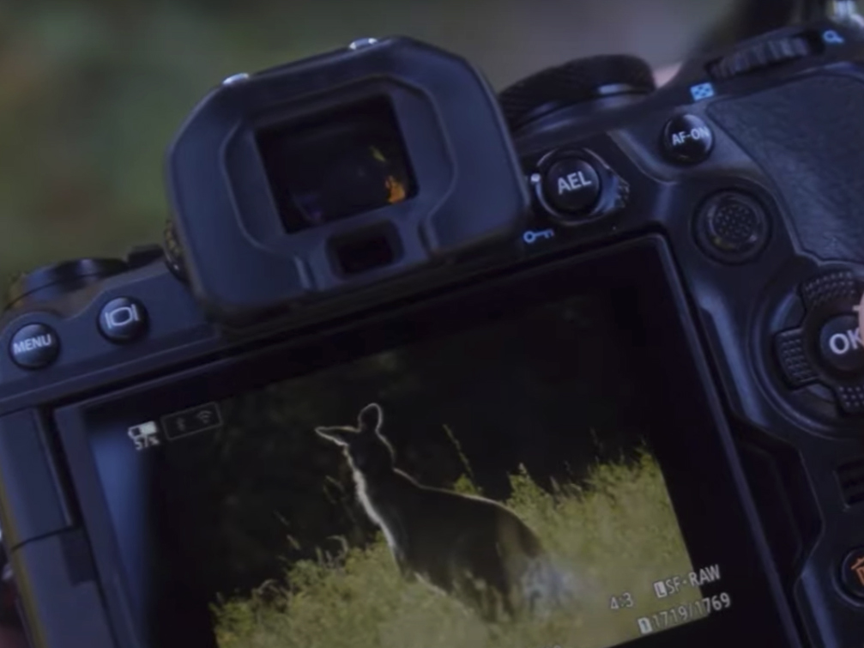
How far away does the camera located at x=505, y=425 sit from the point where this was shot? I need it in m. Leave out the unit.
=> 0.273
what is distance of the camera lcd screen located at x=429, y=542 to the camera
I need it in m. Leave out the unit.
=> 0.272
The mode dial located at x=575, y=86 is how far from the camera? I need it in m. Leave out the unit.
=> 0.283
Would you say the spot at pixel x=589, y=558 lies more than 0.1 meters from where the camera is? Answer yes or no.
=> yes
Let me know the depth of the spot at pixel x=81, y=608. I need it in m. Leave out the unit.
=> 0.268
